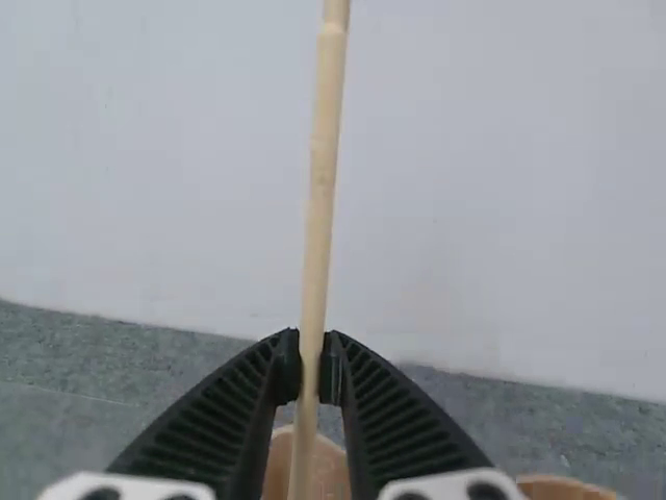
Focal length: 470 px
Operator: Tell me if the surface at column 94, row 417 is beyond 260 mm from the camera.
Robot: yep
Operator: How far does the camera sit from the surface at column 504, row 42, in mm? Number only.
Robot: 319
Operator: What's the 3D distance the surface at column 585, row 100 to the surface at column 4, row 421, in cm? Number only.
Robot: 47.0
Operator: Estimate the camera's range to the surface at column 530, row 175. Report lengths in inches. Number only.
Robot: 14.4
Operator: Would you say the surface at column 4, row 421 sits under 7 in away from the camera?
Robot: nope
